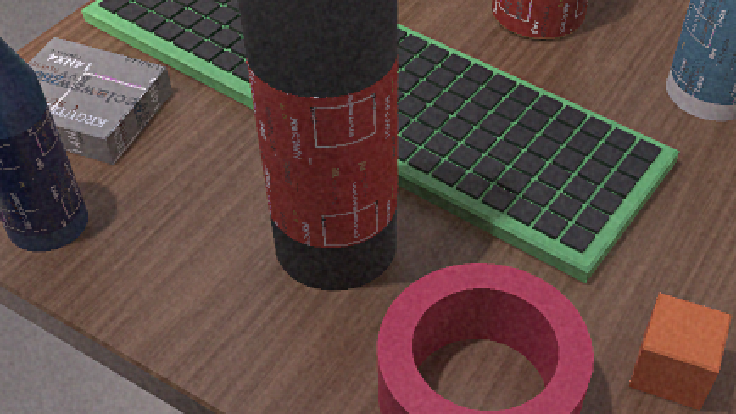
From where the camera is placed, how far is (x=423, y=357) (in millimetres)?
523

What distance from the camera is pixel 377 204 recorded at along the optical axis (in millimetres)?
521

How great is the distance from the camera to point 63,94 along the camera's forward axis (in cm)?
65.0

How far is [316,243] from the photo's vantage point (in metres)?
0.531

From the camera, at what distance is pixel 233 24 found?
0.713m

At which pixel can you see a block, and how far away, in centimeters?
(680, 352), 47.8 centimeters

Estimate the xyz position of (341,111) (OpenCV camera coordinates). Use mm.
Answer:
(-12, -46, 460)

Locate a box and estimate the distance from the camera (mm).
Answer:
[99,97], 647 mm

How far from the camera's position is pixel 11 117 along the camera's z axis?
1.686 feet

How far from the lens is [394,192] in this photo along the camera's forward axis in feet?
1.761

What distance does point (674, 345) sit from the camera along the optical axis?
0.481 meters
